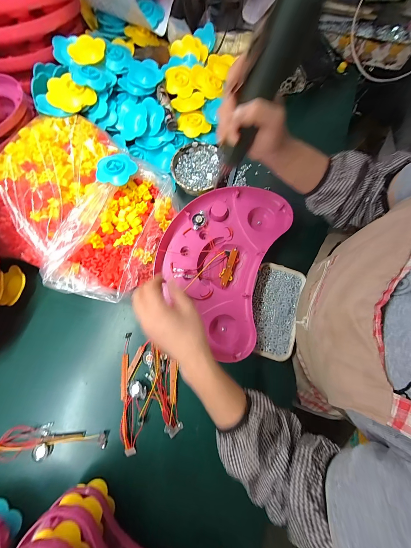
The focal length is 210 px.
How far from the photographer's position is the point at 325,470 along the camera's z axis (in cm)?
23.9

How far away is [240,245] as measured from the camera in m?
0.435

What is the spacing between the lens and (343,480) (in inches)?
8.30

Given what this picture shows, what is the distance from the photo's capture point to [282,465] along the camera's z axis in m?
0.263

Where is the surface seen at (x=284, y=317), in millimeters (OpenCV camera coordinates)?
(155, 86, 421)

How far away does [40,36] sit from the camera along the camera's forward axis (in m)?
0.466

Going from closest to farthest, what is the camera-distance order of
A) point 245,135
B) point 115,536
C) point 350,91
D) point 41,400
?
point 245,135 < point 115,536 < point 41,400 < point 350,91

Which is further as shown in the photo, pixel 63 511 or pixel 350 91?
pixel 350 91

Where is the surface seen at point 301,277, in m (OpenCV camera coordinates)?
(0.193, 0.007, 0.433)

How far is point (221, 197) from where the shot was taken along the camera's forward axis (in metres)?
0.442

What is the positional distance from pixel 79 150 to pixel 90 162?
0.103 feet

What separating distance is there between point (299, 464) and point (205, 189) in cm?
45.9

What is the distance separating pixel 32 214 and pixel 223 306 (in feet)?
1.302

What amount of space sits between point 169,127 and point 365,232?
0.457 m

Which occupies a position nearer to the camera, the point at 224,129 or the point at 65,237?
the point at 224,129

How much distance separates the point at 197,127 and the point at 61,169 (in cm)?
30.5

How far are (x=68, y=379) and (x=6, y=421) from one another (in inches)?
4.85

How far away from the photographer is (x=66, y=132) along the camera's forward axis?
0.457 meters

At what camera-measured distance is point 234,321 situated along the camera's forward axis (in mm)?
410

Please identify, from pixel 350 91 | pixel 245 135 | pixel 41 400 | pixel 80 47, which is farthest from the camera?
pixel 350 91

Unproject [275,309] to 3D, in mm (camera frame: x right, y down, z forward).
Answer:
(137, 69, 423)

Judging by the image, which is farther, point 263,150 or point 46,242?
point 46,242

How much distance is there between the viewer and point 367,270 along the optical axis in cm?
23.8
